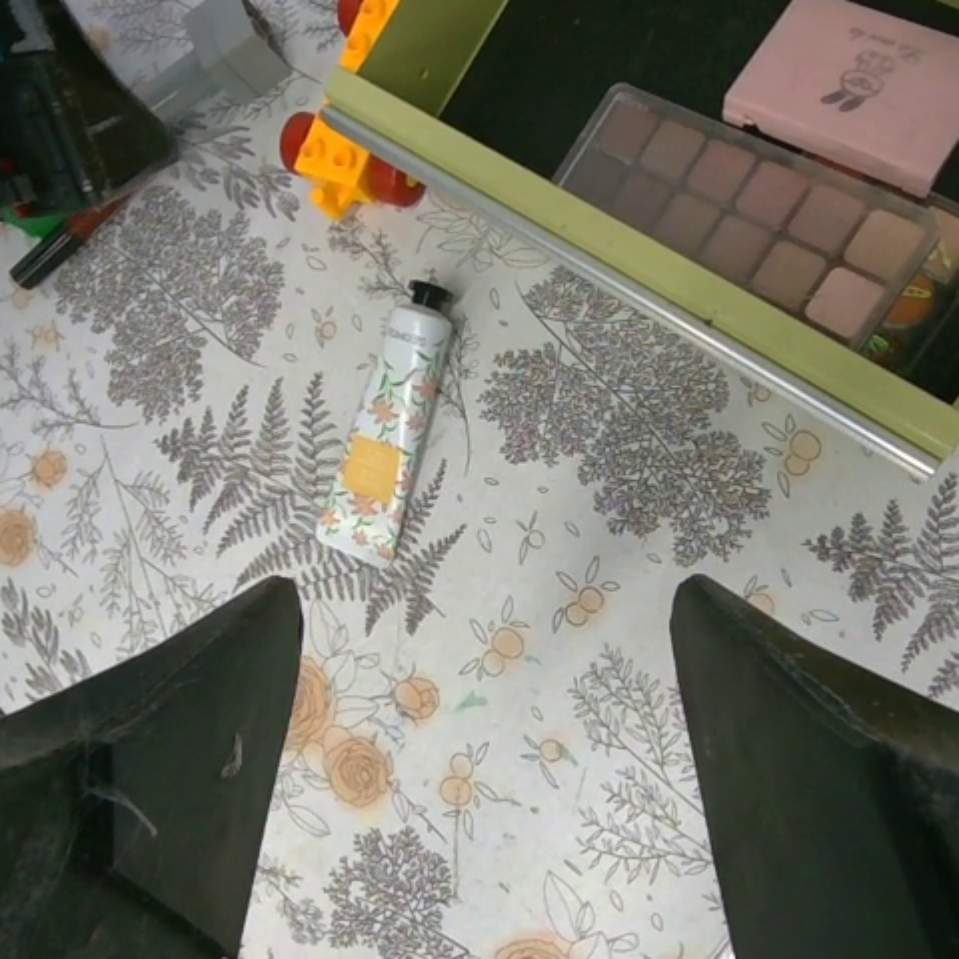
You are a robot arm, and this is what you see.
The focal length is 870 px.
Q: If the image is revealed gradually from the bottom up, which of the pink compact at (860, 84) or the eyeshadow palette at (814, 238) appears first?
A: The eyeshadow palette
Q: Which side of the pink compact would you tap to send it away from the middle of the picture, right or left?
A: Left
